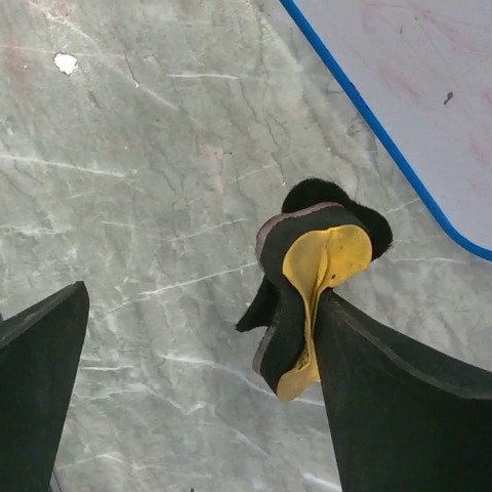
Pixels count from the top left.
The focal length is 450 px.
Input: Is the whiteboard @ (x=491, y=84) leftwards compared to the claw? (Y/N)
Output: N
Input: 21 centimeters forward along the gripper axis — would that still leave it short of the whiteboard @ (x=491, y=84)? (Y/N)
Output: N
